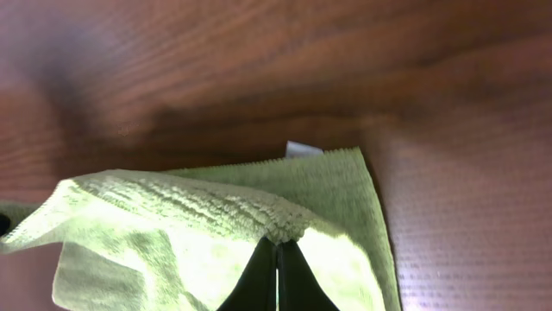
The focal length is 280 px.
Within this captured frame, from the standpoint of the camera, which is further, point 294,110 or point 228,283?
point 228,283

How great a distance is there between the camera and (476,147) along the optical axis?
0.12m

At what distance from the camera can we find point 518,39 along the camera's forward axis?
11.1 cm

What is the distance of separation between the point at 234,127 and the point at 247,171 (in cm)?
2.9

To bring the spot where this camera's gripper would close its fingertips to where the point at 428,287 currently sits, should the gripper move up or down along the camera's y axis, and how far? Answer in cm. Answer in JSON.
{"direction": "down", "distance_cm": 3.2}

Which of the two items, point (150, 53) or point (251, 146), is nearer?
point (251, 146)

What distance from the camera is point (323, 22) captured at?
5.63 inches

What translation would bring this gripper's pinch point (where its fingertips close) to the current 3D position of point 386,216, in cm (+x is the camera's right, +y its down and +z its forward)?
(5.9, -0.3, 4.9)

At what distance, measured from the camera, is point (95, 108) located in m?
0.23

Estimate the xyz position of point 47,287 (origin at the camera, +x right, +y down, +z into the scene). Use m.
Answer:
(-0.263, 0.154, 0.322)

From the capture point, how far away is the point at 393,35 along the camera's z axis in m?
0.13

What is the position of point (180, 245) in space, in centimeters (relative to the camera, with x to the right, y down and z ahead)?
(-6.6, 6.5, 19.8)

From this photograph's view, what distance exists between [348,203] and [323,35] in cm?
8.8

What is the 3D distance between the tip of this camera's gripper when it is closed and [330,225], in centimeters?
6.0

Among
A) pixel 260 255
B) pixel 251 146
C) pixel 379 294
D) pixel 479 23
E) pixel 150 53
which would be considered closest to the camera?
pixel 260 255

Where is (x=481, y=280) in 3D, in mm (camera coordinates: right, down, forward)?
(97, 59, 129)

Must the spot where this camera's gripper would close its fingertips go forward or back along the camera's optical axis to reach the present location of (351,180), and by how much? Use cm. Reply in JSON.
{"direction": "forward", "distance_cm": 5.3}

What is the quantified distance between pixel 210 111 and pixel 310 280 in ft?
0.46

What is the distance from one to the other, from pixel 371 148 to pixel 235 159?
0.08 m

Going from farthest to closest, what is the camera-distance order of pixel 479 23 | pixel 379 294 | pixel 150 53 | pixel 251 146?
1. pixel 150 53
2. pixel 251 146
3. pixel 379 294
4. pixel 479 23

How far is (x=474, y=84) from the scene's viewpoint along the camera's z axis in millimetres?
119

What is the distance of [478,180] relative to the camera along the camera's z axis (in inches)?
4.87

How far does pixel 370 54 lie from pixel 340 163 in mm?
56

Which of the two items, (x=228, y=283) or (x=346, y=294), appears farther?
(x=228, y=283)

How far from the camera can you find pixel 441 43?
0.401 ft

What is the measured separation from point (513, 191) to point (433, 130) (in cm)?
4.1

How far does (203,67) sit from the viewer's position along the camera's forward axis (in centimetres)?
18.0
